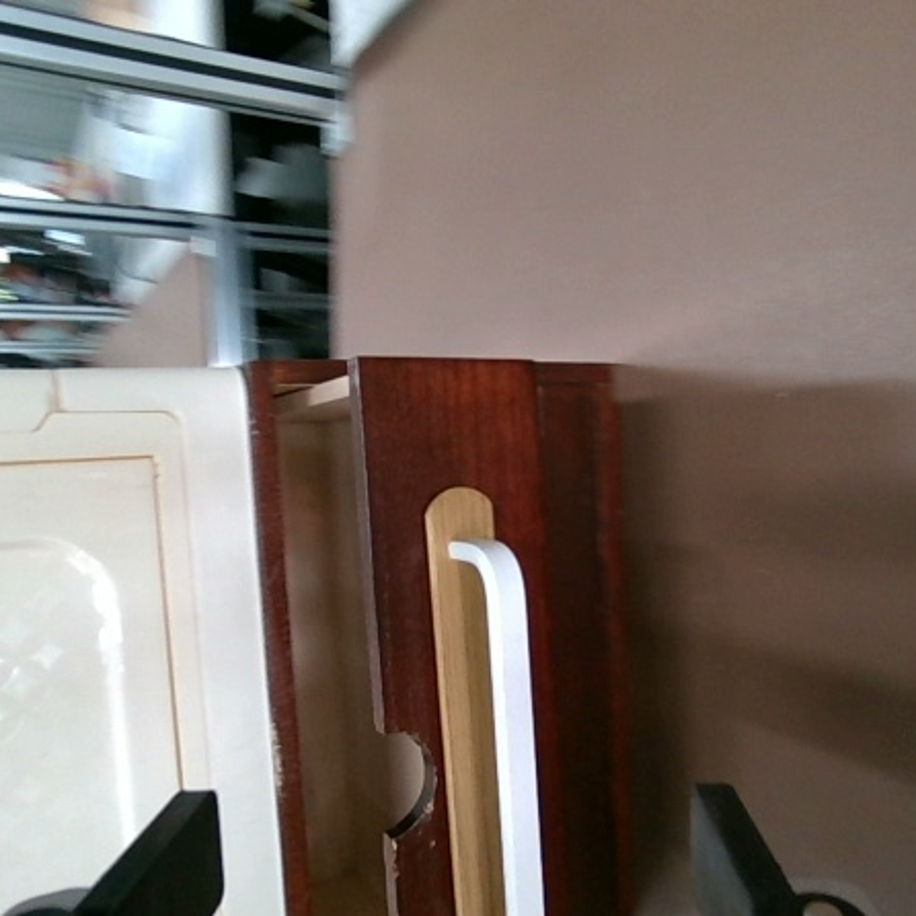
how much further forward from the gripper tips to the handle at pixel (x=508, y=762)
11.6 cm in the pointing direction.
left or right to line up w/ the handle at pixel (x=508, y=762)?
My answer: right.
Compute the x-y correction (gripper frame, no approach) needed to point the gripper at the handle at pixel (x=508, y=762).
It's 1.3 cm to the right and 6.1 cm down in the gripper's frame.
